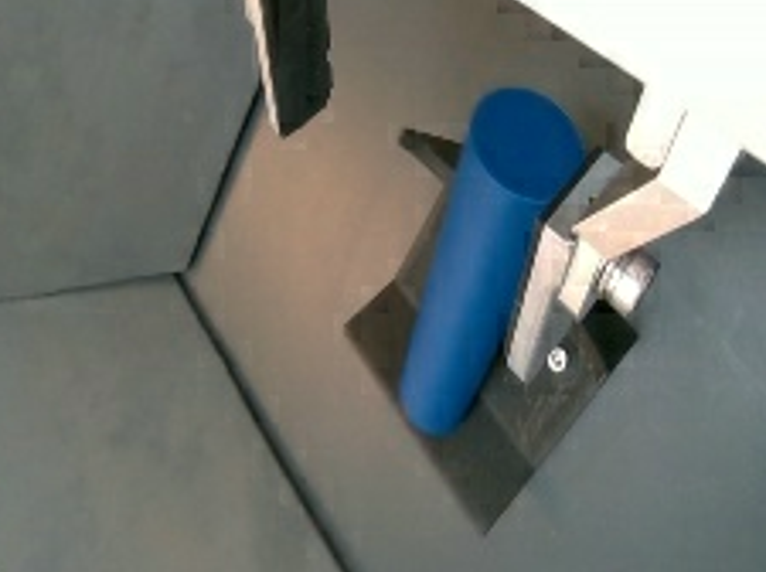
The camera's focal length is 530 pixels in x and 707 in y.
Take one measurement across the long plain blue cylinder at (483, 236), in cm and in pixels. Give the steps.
Actual span: about 14.7 cm
Edge pixels: (405, 411), (544, 100)
Span in the image = sqrt((544 - 405)^2 + (411 - 100)^2) = 341 px
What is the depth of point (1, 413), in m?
0.418
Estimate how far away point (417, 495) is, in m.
0.345
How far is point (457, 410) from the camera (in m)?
0.273
